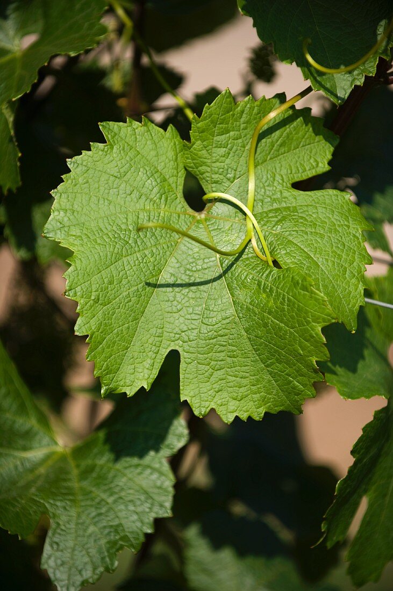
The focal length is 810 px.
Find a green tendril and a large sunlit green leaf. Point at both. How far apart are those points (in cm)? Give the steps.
Green tendril: at (251, 160), depth ≈ 35.8 cm
Large sunlit green leaf: at (204, 287), depth ≈ 35.7 cm
Difference in the image plane ≈ 6.0 cm
Depth difference = 35.8 - 35.7 = 0.1 cm
Total distance = √(difference in the image plane² + depth difference²) = √(6.0² + 0.1²) = 6.0 cm
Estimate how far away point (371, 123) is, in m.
0.46
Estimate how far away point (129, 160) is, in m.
0.35
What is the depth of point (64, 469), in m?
0.41
